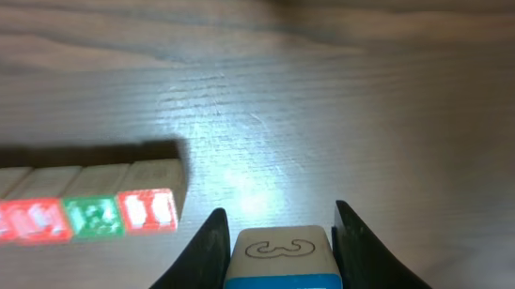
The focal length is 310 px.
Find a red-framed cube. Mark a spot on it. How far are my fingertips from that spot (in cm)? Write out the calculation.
Where the fingertips would meet: at (271, 230), depth ≈ 9.5 cm
Red-framed cube: at (147, 205), depth ≈ 17.1 cm
Forward = object depth - fingertip depth = 17.1 - 9.5 = 7.6 cm
Right of the fingertips ≈ -7.0 cm
Down from the fingertips ≈ 1.4 cm
Straight-line distance = √(forward² + right² + down²) = √(7.6² + (-7.0)² + 1.4²) = 10.4 cm
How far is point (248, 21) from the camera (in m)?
0.161
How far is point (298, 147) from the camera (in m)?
0.198
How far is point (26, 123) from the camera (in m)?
0.175
